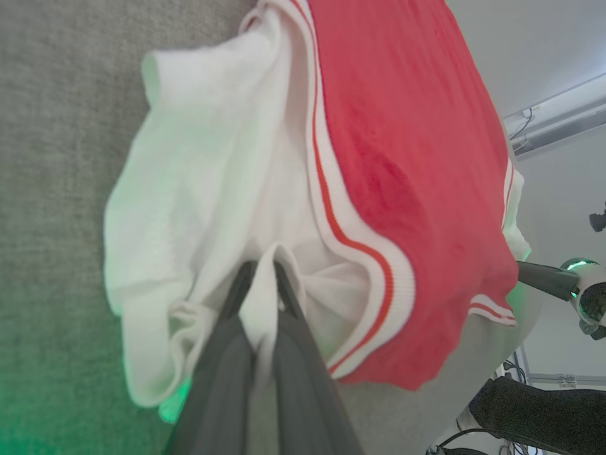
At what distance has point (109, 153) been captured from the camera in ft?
0.207

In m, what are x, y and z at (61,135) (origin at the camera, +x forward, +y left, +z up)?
(0.057, 0.050, 0.019)

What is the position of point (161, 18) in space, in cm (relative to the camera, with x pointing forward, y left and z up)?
(7.5, 3.7, 5.5)

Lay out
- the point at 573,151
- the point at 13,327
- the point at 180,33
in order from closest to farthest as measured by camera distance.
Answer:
the point at 13,327 → the point at 180,33 → the point at 573,151

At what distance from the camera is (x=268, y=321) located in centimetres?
6.7

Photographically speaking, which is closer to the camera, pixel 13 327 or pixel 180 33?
pixel 13 327

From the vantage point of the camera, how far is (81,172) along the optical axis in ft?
0.194

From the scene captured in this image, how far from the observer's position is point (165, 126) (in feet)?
0.212

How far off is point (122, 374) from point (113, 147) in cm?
5.1

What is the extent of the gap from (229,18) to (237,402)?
10.4 centimetres

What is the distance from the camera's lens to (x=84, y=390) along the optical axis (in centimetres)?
5.8

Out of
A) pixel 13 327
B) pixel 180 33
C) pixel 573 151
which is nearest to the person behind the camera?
pixel 13 327

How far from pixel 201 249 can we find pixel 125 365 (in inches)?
1.21

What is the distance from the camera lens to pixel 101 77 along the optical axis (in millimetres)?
63

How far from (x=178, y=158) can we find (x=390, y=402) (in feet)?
0.444

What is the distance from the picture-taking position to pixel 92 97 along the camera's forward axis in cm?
6.1

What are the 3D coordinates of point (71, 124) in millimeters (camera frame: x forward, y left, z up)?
(58, 49, 22)

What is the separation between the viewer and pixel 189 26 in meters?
0.080

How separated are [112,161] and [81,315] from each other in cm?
3.3

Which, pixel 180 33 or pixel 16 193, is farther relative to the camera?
pixel 180 33

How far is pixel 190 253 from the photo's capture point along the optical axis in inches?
2.77

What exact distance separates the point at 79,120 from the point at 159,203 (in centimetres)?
2.5

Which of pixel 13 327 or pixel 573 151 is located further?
pixel 573 151
